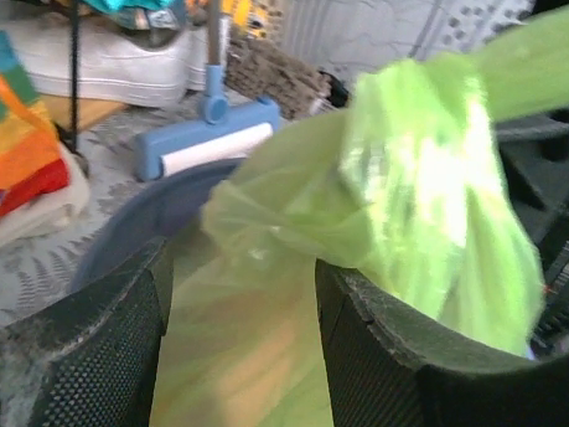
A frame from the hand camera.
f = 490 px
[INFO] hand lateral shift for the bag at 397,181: right by 38 millimeters
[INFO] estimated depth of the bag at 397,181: 116 millimeters
